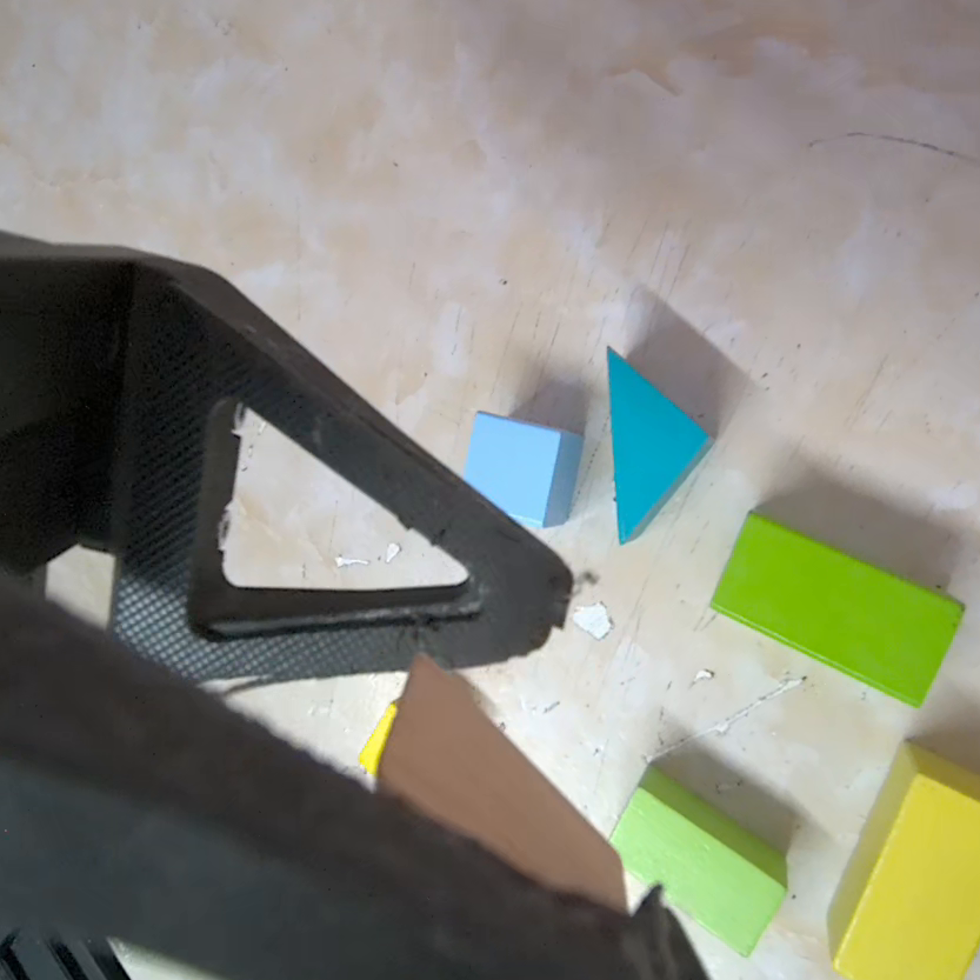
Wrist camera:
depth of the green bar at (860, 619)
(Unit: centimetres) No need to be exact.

22 centimetres

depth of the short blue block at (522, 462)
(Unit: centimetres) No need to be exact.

25 centimetres

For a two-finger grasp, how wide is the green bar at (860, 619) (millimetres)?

28 millimetres

